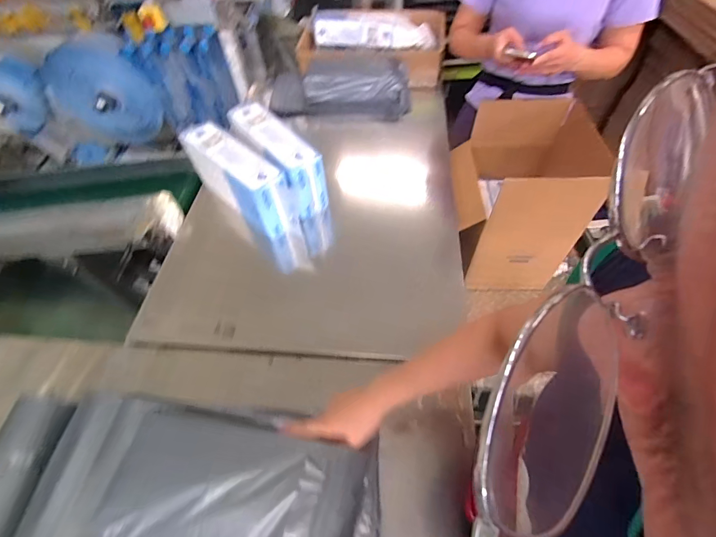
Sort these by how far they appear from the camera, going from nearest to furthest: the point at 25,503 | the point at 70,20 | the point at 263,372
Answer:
1. the point at 25,503
2. the point at 263,372
3. the point at 70,20

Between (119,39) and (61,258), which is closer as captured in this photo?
(61,258)

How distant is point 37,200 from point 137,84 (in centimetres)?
84.3

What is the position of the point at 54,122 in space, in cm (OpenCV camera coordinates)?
(-142.7, -68.5, 169.3)

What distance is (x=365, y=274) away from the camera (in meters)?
1.047

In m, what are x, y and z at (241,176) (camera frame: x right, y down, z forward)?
(-0.257, -0.203, 0.794)

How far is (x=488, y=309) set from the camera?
1.104 meters

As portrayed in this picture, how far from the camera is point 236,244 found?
1005 mm

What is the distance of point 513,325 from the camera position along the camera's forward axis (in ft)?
1.540

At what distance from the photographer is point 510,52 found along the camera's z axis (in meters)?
0.776

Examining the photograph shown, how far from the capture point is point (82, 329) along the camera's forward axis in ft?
5.796

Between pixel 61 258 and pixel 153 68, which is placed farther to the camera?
pixel 153 68

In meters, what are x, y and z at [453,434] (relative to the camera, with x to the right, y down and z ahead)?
(0.182, 0.317, 0.687)

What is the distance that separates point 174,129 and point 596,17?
1735 mm

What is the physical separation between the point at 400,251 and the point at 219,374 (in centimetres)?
58.4

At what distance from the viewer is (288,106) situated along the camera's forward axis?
1197mm

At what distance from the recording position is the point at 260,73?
1676 mm

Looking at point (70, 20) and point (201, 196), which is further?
point (70, 20)

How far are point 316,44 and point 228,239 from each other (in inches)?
36.29

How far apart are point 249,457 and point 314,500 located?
4.14 inches

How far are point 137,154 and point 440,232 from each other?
155.4cm

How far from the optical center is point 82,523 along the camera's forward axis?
48.2 cm

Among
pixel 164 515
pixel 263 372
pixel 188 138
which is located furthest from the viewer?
pixel 188 138
